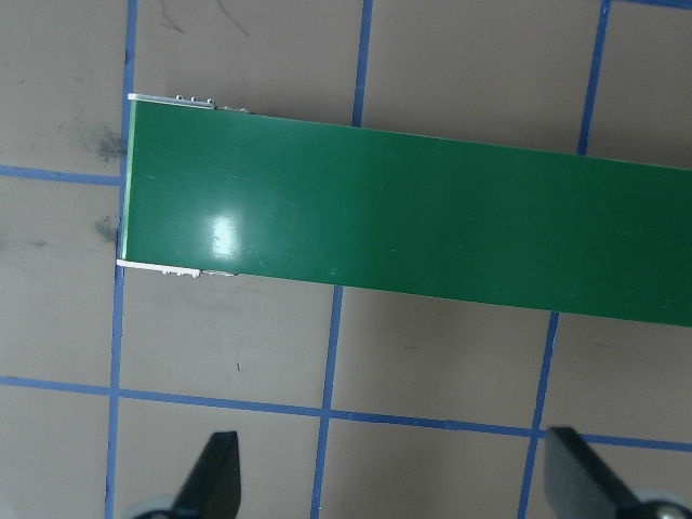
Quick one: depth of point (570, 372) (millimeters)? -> 562
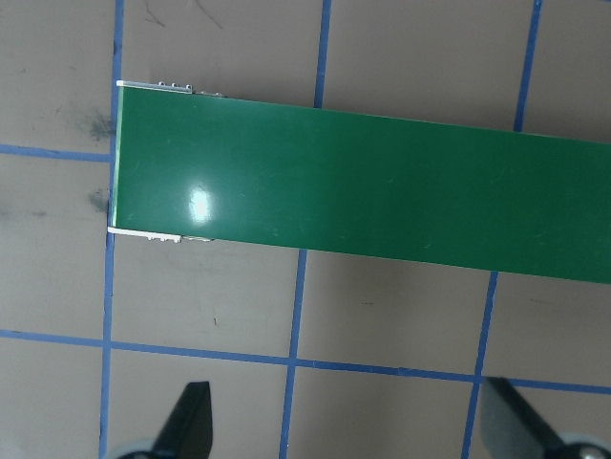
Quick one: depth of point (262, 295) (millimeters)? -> 559
